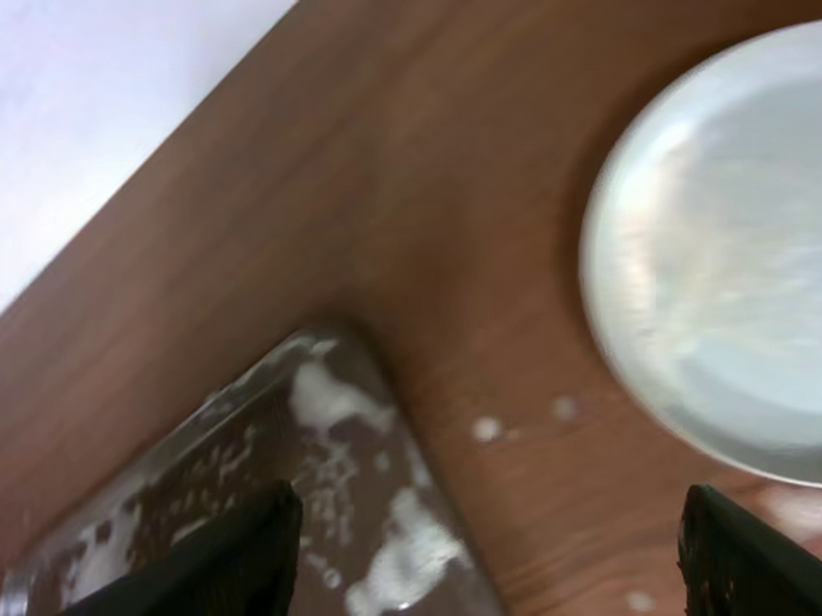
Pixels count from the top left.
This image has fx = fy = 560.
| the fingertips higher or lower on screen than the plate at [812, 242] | Lower |
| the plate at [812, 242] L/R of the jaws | Right |
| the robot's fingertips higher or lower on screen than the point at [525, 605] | Higher |
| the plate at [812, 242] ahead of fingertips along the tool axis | 6.3 in |
